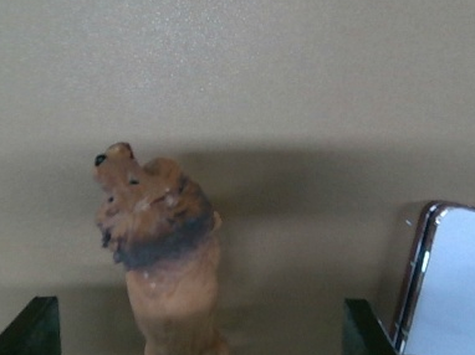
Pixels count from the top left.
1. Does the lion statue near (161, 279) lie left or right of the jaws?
left
